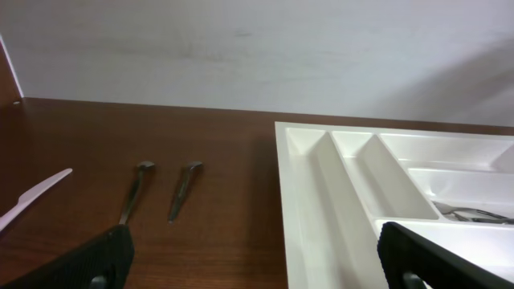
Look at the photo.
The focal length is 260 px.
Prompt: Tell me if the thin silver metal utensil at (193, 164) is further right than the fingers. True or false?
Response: false

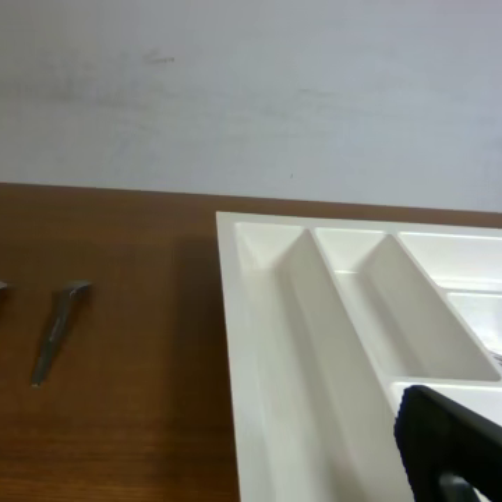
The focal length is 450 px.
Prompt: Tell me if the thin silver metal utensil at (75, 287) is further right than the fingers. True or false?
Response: false

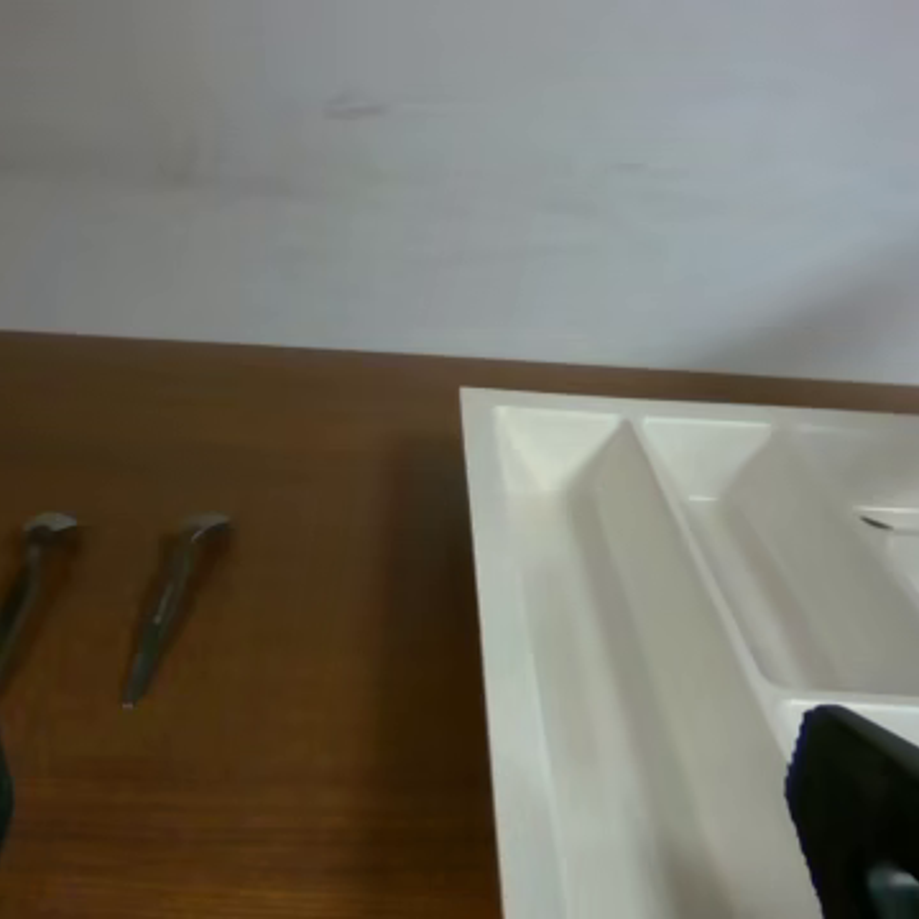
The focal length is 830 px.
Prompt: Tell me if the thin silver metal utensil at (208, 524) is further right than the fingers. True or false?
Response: false

